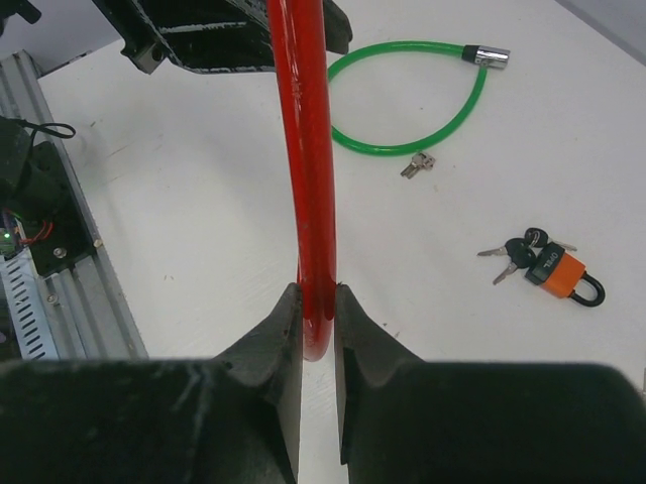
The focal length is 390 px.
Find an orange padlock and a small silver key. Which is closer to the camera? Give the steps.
Orange padlock: pixel (557, 271), depth ~ 39.0 cm
Small silver key: pixel (422, 161), depth ~ 47.4 cm
Comparison: 39.0 < 47.4
Closer: orange padlock
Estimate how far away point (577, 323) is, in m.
0.391
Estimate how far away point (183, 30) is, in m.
0.180
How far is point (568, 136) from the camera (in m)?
0.472
